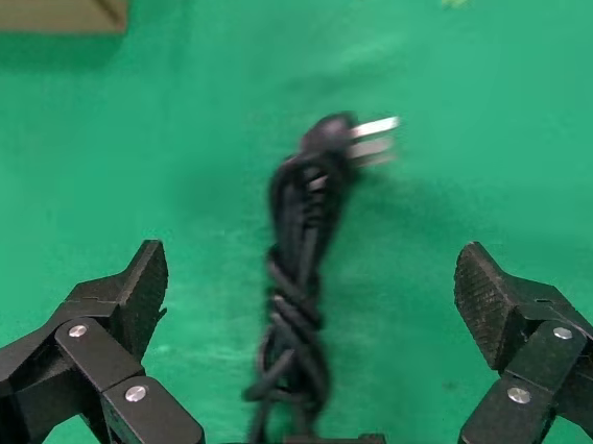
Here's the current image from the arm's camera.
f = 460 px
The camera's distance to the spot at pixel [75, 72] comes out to 237mm.
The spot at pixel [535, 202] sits 199mm from the camera.
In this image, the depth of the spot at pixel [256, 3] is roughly 226mm.
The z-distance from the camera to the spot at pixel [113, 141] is 230mm.
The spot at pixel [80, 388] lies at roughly 100mm from the camera.
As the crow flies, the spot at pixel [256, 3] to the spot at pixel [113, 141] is 100mm.
